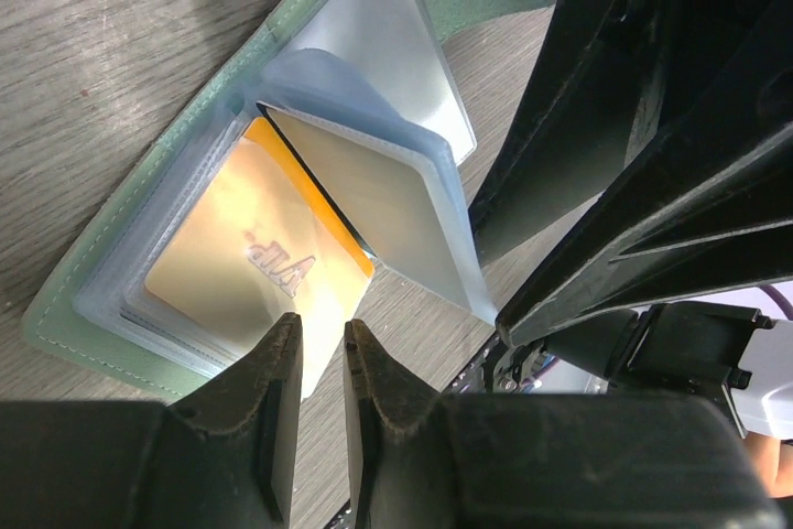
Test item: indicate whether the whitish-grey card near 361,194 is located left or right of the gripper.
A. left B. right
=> B
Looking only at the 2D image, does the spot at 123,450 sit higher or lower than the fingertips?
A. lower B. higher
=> A
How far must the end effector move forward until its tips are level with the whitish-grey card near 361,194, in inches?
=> 0.5 inches.
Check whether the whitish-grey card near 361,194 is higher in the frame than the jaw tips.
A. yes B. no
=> A
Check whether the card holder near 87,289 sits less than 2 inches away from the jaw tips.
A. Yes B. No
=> B
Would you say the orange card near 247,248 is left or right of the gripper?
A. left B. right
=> A
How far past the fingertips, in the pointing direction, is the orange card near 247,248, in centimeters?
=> 0.6 centimeters.
